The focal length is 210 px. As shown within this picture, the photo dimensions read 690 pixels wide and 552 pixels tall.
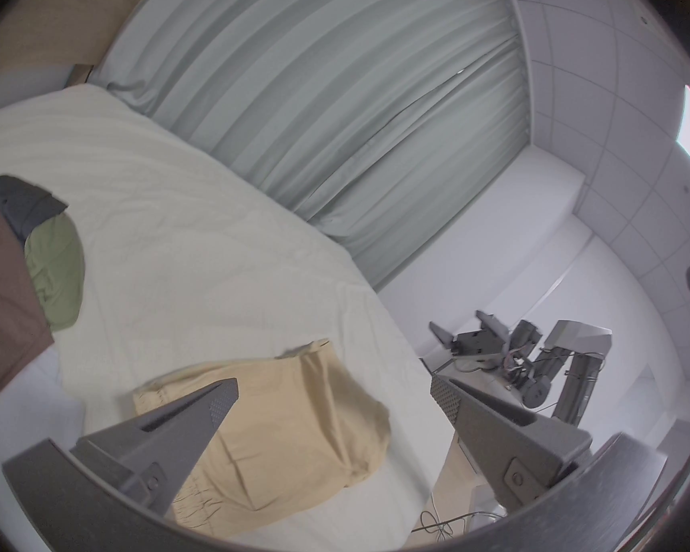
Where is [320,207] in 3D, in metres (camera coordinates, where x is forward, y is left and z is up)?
(1.346, 0.159, 0.461)

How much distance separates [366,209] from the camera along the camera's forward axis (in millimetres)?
1517

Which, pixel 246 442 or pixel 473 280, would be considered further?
pixel 473 280

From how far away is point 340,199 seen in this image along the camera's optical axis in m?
1.43

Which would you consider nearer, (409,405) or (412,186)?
(409,405)

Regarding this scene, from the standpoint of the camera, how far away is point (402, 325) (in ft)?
6.88

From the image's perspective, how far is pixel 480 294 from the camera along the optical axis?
1808mm

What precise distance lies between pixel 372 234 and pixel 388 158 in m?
0.64

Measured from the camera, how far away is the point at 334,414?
0.31 metres

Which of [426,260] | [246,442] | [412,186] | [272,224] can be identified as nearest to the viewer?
[246,442]

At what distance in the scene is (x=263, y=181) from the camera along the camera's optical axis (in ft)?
3.51

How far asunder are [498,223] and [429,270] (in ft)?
2.92

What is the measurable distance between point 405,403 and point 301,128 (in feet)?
4.31

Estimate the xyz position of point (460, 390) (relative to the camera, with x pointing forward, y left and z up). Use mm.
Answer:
(79, -53, -51)

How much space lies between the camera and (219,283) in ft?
1.20

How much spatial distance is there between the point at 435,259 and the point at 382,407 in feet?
6.29

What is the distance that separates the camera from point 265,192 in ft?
3.73

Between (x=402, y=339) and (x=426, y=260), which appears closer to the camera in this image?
(x=402, y=339)

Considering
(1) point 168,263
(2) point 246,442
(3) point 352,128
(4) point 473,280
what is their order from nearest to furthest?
(2) point 246,442 → (1) point 168,263 → (3) point 352,128 → (4) point 473,280

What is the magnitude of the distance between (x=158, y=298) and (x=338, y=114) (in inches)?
47.42

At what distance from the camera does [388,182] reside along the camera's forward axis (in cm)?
142.9

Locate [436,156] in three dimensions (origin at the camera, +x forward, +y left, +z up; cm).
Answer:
(141.8, -71.6, 92.0)

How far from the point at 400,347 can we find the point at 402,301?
1.22 m
